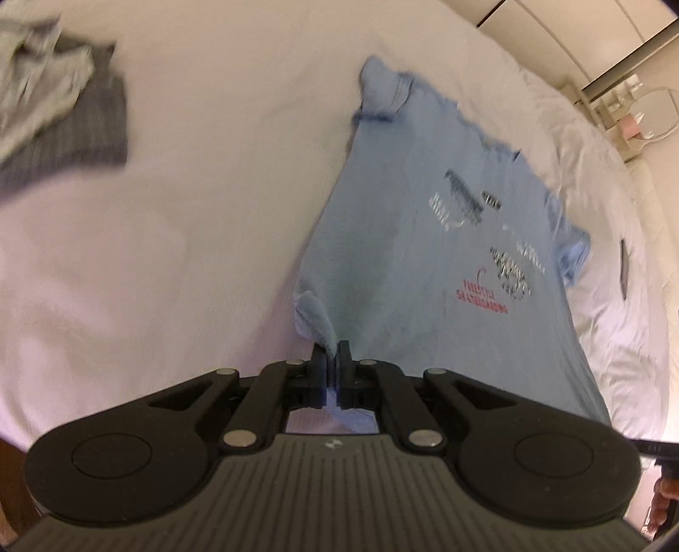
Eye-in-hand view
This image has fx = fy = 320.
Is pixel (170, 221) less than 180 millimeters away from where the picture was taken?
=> no
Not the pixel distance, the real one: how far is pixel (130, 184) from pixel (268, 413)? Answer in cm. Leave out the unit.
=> 24
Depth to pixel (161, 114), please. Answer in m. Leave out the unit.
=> 0.25
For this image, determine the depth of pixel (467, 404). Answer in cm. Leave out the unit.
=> 7
